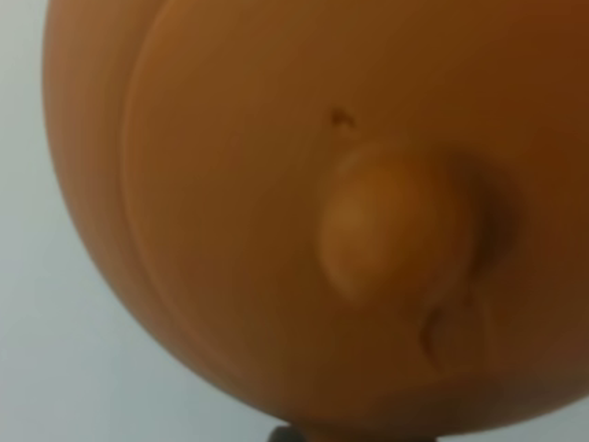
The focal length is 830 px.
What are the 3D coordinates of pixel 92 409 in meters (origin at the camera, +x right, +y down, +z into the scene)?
(-0.069, 0.064, 0.288)

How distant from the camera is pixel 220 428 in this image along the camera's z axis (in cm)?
28.6

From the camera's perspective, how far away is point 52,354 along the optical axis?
0.945 ft

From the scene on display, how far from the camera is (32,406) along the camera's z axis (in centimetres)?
28.9

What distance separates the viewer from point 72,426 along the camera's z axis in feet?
0.95

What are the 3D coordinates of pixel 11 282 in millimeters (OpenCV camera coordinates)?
(-95, 21, 287)

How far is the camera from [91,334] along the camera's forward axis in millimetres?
288

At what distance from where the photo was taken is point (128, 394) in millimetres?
288

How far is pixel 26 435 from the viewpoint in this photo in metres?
0.29

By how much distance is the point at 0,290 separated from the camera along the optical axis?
11.28 inches

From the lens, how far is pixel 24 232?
0.29 metres
